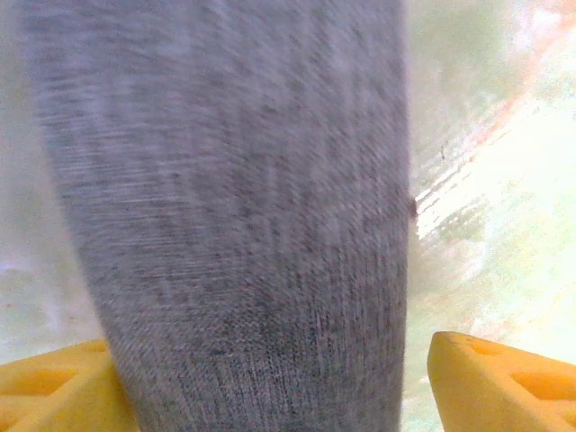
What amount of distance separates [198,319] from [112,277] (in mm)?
18

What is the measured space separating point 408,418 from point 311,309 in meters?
0.09

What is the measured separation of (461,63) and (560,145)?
0.123 feet

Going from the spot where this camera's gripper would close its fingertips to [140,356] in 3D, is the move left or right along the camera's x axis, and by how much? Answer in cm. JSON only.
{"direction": "left", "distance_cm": 3.1}

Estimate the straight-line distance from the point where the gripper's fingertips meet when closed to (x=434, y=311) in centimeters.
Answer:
4.7

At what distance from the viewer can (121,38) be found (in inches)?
2.14

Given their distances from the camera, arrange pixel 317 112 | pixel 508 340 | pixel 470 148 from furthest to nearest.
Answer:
pixel 508 340 → pixel 470 148 → pixel 317 112

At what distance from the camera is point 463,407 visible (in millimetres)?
76

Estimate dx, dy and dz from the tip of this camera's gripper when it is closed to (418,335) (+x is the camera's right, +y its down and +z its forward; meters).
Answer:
(0.040, 0.008, 0.017)

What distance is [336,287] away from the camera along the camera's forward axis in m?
0.07

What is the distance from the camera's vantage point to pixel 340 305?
0.07 metres

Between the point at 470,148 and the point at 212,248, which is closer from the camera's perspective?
the point at 212,248

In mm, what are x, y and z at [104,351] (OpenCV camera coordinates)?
(-41, 30, 78)

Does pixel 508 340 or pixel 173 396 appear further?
pixel 508 340

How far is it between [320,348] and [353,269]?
0.060ft

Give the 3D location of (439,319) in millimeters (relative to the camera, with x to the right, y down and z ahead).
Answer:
(48, 32, 111)

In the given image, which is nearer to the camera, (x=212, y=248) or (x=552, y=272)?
(x=212, y=248)

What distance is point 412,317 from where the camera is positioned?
0.11 meters

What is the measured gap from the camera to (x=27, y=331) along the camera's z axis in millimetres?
97

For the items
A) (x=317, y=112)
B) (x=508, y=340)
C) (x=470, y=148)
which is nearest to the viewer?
(x=317, y=112)

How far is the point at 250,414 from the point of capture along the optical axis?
7.5 centimetres

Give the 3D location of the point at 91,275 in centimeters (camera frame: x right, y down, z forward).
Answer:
(-3.7, 1.1, 6.6)

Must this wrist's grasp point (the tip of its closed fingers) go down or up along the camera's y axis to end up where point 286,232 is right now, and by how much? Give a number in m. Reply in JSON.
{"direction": "up", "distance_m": 0.027}

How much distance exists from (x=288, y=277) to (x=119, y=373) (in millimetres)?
41

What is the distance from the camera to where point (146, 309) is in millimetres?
68

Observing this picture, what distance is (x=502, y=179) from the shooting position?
0.10 meters

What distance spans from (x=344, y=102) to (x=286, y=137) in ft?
0.04
